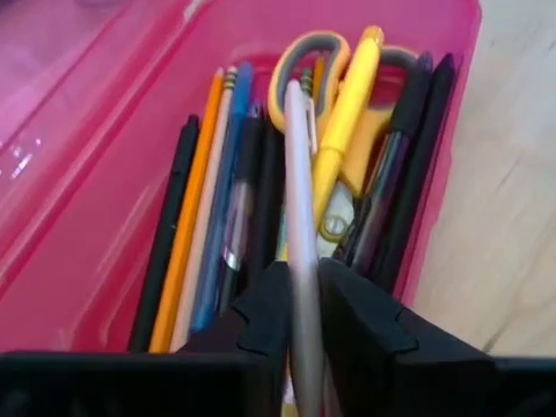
The camera sees the spot at x=79, y=269 at a depth of 7 in.
The z-distance from the camera to the spot at x=487, y=174 is 7 in.
The distance of the spot at x=549, y=137 from the spot at x=470, y=207 is about 2 in.
When the spot at x=470, y=207 and the spot at x=452, y=346 are compared by distance to the camera, the closer is the spot at x=452, y=346.
The spot at x=293, y=312 sits 4 in from the camera.
Relative to the camera, the spot at x=139, y=204 sits at a depth of 8 in.
Looking through the camera, the spot at x=549, y=137 is about 7 in away.
The real-world distance between the spot at x=79, y=269 and the spot at x=293, y=312 is approximately 5 in.
